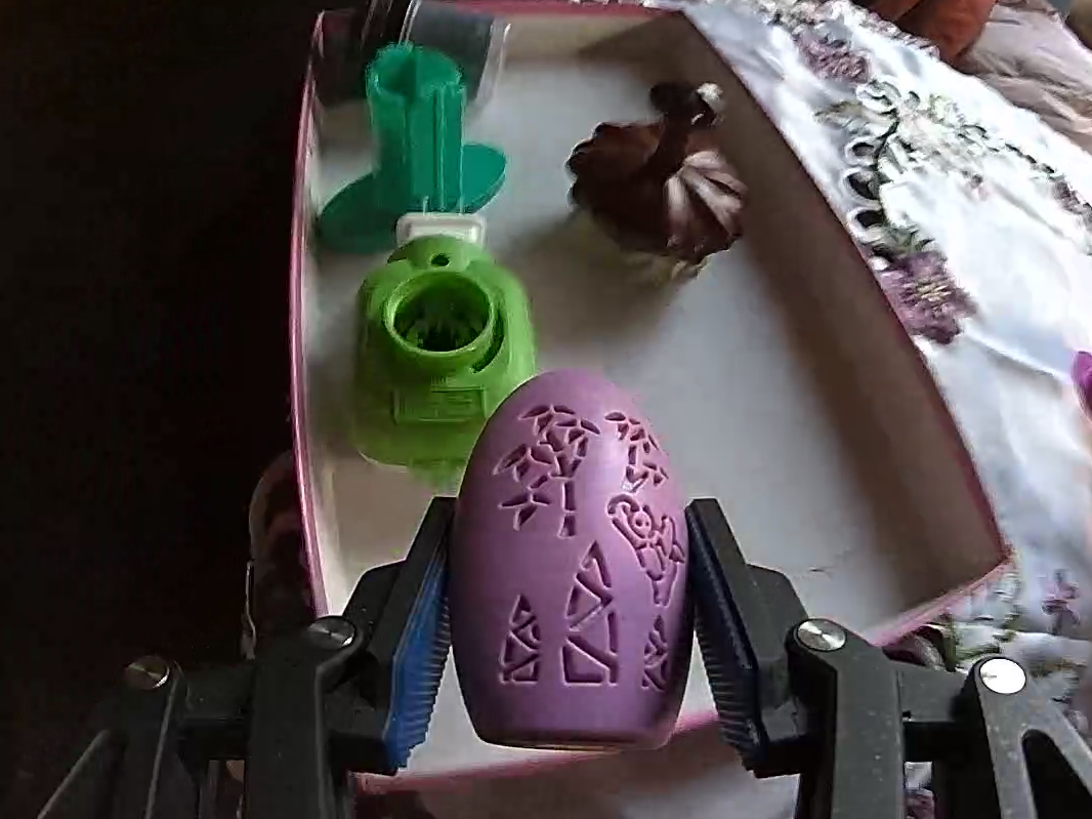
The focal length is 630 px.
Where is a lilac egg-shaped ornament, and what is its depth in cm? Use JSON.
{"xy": [573, 554], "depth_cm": 9.2}
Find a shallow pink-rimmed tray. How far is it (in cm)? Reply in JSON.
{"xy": [854, 287], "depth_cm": 21.5}
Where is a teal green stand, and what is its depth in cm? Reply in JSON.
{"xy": [419, 144], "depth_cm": 19.5}
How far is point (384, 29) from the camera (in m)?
0.219
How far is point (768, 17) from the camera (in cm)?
38.9
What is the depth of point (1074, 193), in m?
0.389
